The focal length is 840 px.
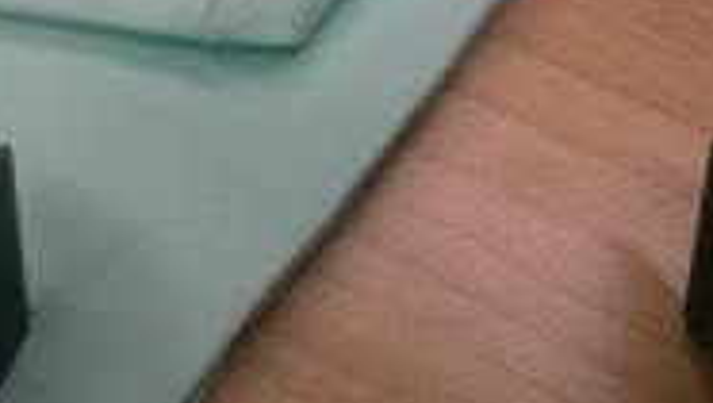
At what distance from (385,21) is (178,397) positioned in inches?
2.32

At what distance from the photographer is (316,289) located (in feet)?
0.344

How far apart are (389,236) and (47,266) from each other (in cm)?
4.3

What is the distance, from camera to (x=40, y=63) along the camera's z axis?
114 millimetres

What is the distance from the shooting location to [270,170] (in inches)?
4.31

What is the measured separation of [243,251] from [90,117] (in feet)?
0.096

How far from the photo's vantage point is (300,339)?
10.2 centimetres

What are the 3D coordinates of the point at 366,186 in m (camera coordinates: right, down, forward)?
(0.001, -0.002, 0.111)

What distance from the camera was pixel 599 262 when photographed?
109 mm

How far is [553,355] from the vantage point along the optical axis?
4.10 inches

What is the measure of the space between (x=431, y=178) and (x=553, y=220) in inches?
0.65

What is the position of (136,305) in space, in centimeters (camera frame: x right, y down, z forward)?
(-2.7, 1.3, 10.1)

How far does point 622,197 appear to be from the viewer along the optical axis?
11.3 cm

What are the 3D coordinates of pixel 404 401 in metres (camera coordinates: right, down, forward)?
(0.005, 0.023, 0.100)

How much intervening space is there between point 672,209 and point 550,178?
16 mm

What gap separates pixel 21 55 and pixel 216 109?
3.0 cm

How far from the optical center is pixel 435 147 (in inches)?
4.50

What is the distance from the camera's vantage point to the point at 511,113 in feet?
0.385
